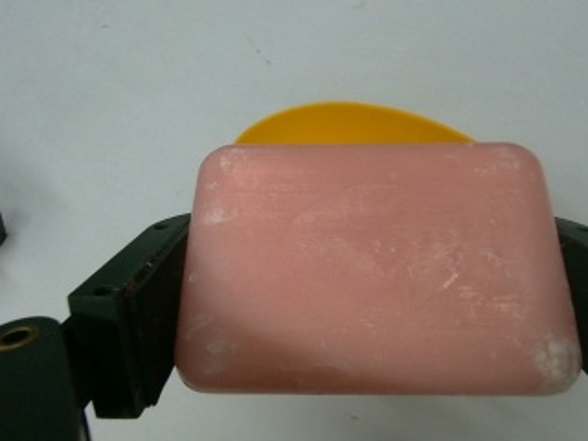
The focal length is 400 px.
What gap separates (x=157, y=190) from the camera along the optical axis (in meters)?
0.255

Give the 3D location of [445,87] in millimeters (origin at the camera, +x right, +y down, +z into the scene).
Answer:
(85, -75, 216)

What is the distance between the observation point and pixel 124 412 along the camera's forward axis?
7.0 centimetres

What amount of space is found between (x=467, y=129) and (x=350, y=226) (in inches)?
6.24

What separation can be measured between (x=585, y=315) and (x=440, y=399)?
105 millimetres

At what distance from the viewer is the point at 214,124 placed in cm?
26.0

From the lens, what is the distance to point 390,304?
6.9cm

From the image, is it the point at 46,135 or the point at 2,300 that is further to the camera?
the point at 46,135

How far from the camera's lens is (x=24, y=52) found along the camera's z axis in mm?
357

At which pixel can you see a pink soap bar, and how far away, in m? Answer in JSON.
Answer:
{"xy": [375, 267], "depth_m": 0.072}

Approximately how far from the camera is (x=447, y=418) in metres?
0.158

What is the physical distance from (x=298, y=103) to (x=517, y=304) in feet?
0.660

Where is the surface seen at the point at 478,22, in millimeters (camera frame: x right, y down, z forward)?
(109, -117, 225)

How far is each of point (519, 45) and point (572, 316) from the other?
20.0 cm

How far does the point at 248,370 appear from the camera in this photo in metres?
0.070

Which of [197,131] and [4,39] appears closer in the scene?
[197,131]

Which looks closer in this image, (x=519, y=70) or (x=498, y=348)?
(x=498, y=348)

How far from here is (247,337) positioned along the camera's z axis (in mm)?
71
